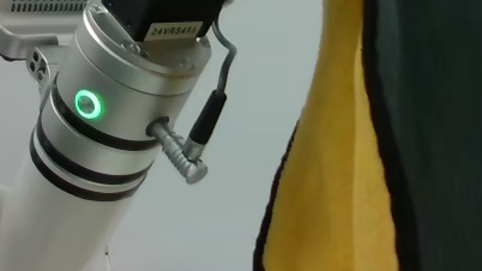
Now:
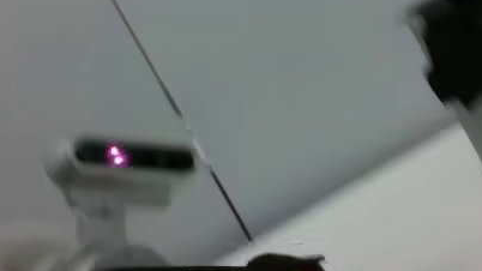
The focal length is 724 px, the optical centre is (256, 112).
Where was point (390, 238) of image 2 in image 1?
out of view
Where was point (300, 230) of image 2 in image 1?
out of view
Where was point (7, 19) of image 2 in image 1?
out of view
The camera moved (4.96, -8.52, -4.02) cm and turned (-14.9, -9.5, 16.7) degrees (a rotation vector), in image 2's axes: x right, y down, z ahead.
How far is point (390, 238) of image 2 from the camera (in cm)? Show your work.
In image 1: out of view, so can't triangulate
Estimated depth ~ 63.9 cm
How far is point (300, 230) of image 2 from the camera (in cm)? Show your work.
In image 1: out of view, so can't triangulate
Estimated depth ~ 74.5 cm
